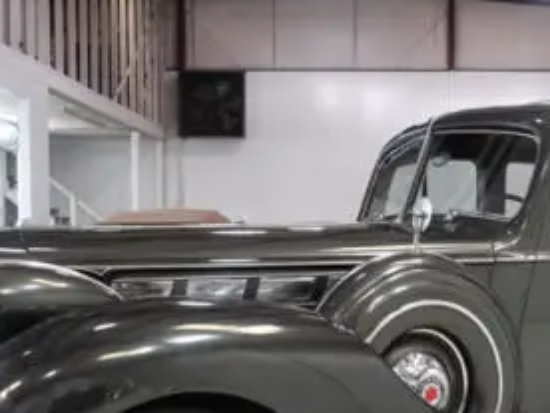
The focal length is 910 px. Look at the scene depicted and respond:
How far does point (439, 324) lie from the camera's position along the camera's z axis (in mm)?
2474

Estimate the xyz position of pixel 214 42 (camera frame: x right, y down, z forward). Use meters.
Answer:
(-1.04, -2.92, 17.20)

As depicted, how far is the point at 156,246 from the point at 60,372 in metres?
0.67

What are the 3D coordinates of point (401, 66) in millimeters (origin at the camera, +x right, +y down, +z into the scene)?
(2256, -2459, 16321)

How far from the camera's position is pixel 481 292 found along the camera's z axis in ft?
8.32

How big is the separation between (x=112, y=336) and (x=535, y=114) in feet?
5.36

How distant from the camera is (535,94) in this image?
51.7 feet

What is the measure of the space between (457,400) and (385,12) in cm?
1457

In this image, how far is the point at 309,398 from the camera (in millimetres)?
2174

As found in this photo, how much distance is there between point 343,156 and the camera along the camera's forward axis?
16458mm

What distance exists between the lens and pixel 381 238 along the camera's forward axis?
2815 millimetres

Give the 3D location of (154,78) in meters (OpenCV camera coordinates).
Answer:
(-2.05, -2.19, 16.74)

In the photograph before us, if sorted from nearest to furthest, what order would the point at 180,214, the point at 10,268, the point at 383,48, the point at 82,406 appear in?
the point at 82,406
the point at 10,268
the point at 180,214
the point at 383,48

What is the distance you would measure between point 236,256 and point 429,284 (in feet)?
1.86

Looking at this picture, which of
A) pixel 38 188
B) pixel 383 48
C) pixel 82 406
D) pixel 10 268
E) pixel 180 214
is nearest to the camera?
pixel 82 406

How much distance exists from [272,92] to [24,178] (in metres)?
6.46

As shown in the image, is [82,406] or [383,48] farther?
[383,48]

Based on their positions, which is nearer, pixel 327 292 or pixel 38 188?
pixel 327 292

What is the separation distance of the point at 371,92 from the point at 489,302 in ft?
46.1

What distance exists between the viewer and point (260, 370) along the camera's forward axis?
7.01ft

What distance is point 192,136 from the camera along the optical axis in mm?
16997

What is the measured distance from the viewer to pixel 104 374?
203 centimetres
